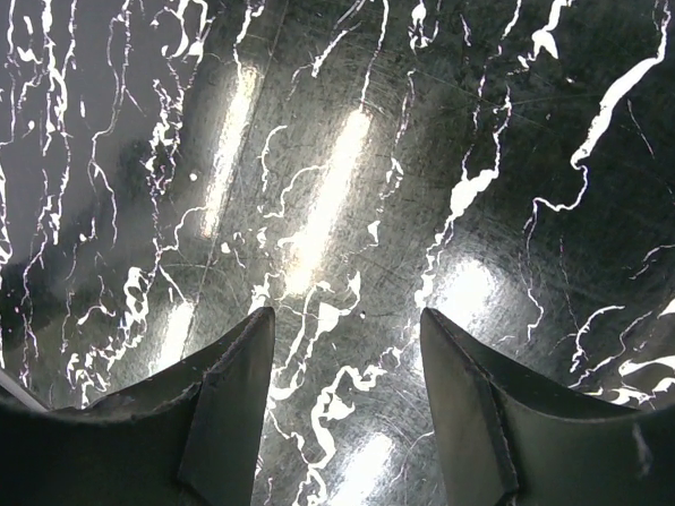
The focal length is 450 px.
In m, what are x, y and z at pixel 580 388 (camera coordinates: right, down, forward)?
(0.119, 0.067, 0.211)

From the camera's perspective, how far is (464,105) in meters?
0.20

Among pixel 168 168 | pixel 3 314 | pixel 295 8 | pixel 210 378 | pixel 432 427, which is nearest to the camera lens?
pixel 210 378

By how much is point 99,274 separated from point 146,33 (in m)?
0.18

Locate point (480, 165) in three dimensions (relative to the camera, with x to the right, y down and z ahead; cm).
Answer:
(6.7, -4.1, 20.7)

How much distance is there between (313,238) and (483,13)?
0.457 ft

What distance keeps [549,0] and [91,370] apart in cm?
41.5

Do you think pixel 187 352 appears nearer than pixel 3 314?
Yes

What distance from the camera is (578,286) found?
0.20m

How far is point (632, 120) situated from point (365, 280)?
0.14m

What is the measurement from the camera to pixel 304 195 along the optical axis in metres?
0.25

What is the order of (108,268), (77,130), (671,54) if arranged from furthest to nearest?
(108,268) → (77,130) → (671,54)

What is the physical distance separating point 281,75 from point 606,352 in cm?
21.5

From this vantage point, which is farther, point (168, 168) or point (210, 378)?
point (168, 168)

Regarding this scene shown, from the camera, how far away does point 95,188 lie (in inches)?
12.72

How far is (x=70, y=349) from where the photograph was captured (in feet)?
1.27

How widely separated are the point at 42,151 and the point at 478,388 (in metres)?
0.37

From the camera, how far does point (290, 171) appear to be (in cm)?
25.1

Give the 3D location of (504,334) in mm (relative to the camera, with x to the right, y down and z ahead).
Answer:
(85, 41, 221)

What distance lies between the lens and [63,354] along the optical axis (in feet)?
1.29

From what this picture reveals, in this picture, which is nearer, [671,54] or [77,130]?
[671,54]

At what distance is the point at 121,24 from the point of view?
277 mm

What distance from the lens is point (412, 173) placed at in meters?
0.22
